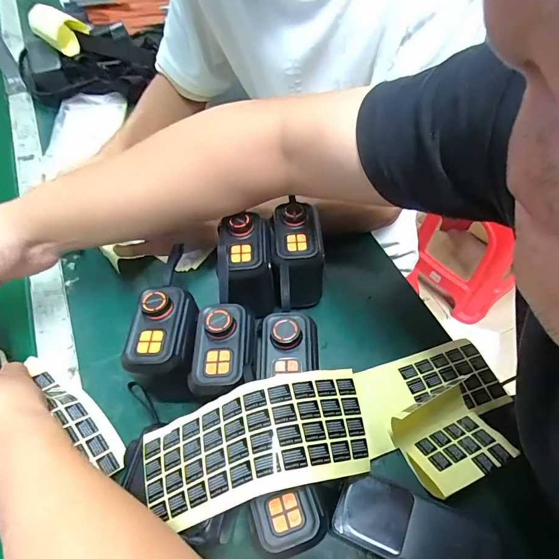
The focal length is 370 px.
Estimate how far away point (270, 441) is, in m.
0.264
